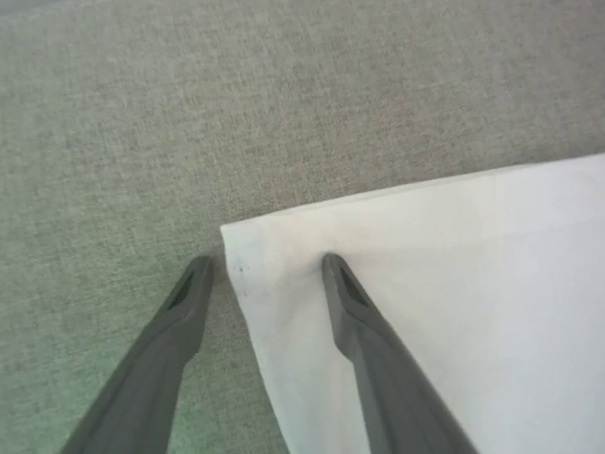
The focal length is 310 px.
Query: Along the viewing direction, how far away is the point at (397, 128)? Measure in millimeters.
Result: approx. 112 mm
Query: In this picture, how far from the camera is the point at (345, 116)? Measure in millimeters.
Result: approx. 108 mm
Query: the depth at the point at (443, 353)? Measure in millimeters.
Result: approx. 107 mm
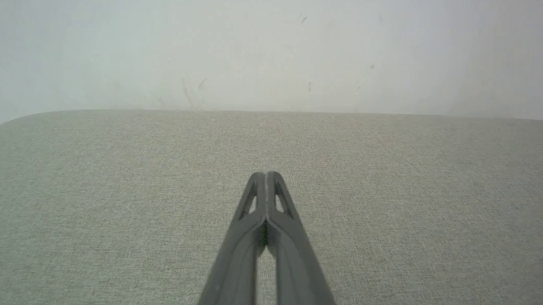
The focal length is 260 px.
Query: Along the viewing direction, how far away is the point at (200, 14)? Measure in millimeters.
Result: approx. 458 mm
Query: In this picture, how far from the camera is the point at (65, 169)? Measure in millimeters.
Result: approx. 277 mm
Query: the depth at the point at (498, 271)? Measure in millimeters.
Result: approx. 193 mm
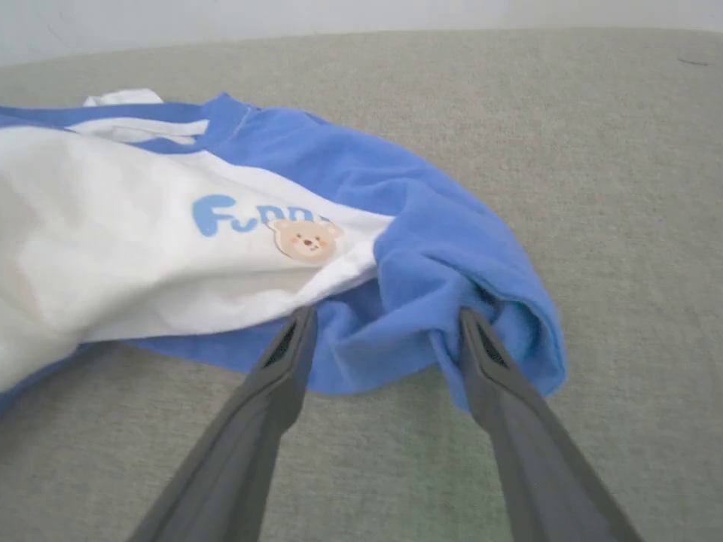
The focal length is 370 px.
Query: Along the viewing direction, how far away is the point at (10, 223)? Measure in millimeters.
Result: approx. 134 mm
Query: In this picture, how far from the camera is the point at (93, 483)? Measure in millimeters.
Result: approx. 146 mm
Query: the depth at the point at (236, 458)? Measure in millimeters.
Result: approx. 67 mm
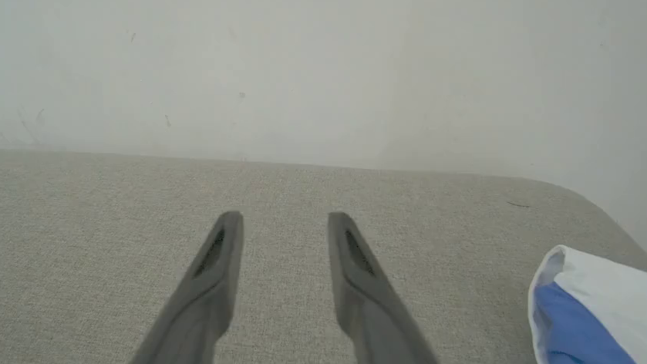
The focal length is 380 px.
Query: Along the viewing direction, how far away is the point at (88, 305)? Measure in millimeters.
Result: approx. 242 mm
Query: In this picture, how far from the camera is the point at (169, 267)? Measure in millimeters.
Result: approx. 277 mm
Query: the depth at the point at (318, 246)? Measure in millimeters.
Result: approx. 314 mm
